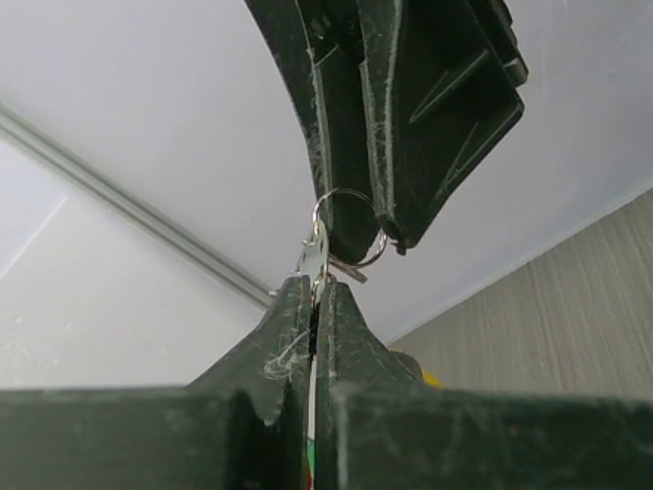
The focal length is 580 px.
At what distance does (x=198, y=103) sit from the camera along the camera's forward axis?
82.7 cm

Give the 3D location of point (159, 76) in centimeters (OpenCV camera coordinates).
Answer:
(-23.5, -23.7, 80.8)

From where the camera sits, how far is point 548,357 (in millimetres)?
719

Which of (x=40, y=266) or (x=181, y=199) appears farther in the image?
(x=181, y=199)

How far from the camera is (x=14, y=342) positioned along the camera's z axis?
28.87 inches

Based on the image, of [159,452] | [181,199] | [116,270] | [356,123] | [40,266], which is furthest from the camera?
[181,199]

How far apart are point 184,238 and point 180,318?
0.142m

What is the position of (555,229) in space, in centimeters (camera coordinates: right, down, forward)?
(33.4, -2.3, 84.8)

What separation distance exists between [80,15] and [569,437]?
87.0cm

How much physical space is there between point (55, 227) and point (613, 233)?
77.9 centimetres

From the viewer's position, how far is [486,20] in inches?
7.65

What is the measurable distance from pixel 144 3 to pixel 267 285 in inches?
20.02

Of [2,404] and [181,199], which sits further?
[181,199]

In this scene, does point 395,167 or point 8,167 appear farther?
point 8,167

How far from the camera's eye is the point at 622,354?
2.097ft

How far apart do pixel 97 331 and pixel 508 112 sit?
751 mm

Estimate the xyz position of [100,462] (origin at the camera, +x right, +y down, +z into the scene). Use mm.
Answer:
(-13, 12, 32)

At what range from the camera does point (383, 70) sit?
163mm

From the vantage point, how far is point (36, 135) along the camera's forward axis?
891mm

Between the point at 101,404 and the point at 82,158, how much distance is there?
970 millimetres

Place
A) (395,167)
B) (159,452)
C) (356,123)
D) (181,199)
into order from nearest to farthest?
(159,452) < (395,167) < (356,123) < (181,199)

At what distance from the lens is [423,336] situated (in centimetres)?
95.1

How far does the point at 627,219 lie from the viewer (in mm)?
746
